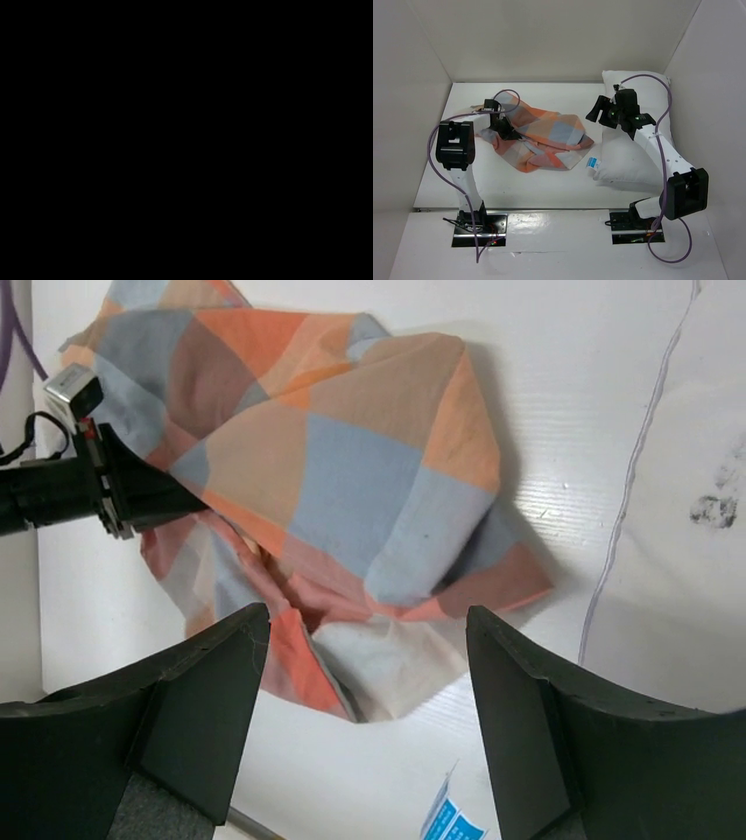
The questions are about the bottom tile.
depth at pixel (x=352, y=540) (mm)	349
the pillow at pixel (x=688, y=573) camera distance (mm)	258
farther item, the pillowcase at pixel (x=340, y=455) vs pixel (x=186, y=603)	pixel (x=186, y=603)
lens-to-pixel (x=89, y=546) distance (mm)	617
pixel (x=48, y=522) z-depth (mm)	404
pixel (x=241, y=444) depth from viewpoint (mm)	406
